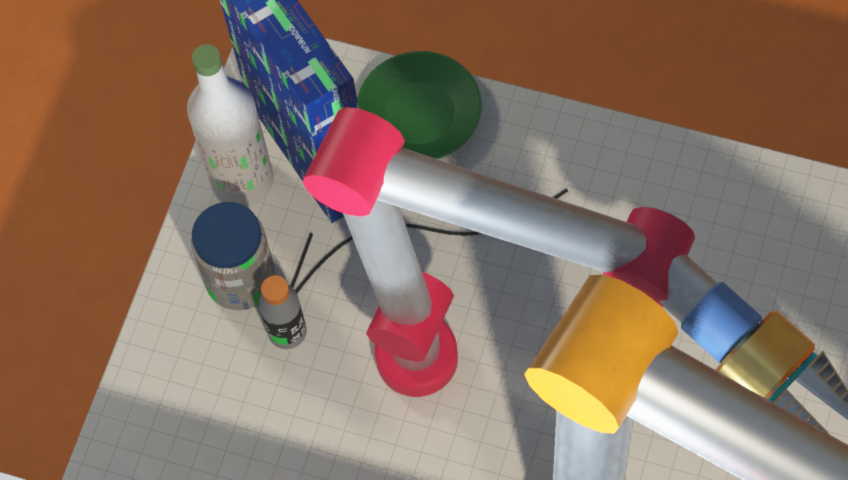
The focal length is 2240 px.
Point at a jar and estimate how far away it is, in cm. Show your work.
Position in the image: (232, 254)
Edges: (198, 267), (267, 244)
Span in pixels = √((267 − 198)² + (267 − 244)²) = 73 px
True span ≈ 8.2 cm
Depth = focal length × true span / span in pixels = 2240 × 8.2 / 73 = 251.6 cm
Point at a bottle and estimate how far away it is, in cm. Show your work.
Position in the image: (228, 132)
Edges: (195, 135), (257, 115)
Span in pixels = √((257 − 195)² + (135 − 115)²) = 65 px
True span ≈ 7.3 cm
Depth = focal length × true span / span in pixels = 2240 × 7.3 / 65 = 251.6 cm
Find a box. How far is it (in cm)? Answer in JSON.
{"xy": [289, 76], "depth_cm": 239.2}
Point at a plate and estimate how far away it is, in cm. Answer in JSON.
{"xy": [424, 101], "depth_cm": 270.5}
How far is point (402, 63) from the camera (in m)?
2.713
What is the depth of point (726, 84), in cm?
338.8
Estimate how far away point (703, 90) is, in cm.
338.6
